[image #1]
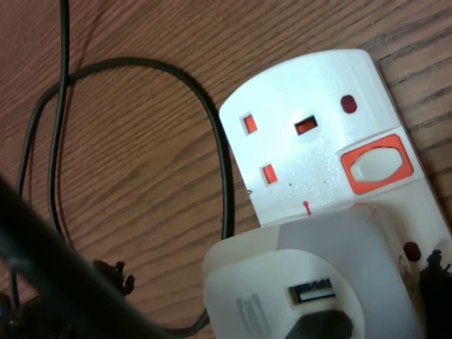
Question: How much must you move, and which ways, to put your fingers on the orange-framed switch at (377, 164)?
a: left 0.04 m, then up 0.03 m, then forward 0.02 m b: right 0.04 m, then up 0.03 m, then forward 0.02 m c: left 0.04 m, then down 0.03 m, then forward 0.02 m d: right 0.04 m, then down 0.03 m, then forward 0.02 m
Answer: b: right 0.04 m, then up 0.03 m, then forward 0.02 m

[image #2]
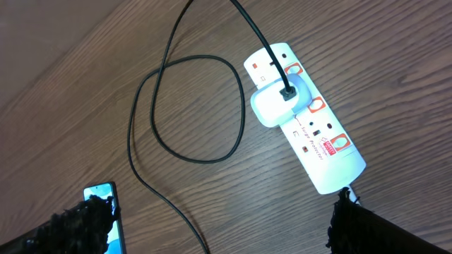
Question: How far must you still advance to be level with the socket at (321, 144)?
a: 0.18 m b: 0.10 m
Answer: a: 0.18 m

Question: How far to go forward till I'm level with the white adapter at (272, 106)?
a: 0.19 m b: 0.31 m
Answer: a: 0.19 m

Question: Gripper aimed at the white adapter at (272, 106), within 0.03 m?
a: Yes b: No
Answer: b: No

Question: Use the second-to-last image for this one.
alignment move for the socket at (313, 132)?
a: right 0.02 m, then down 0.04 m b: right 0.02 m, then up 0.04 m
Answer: b: right 0.02 m, then up 0.04 m

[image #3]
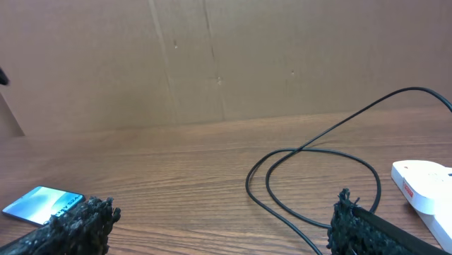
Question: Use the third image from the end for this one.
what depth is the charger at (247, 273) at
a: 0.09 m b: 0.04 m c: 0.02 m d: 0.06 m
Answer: a: 0.09 m

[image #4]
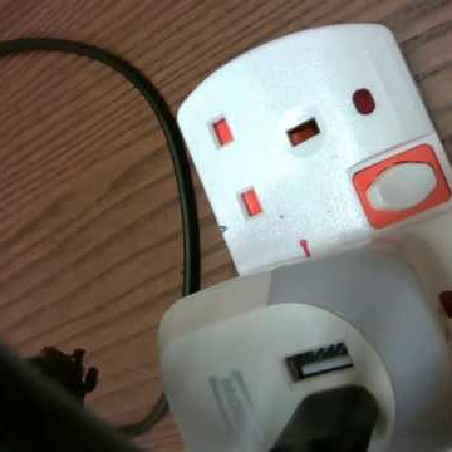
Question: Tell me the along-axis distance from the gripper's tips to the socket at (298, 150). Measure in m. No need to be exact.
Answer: 0.04 m

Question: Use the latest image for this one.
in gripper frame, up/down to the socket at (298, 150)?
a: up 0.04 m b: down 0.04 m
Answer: a: up 0.04 m

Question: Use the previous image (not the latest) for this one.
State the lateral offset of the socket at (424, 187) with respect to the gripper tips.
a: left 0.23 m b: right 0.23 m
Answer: b: right 0.23 m

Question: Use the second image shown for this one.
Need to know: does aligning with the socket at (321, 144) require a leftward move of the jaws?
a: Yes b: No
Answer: b: No

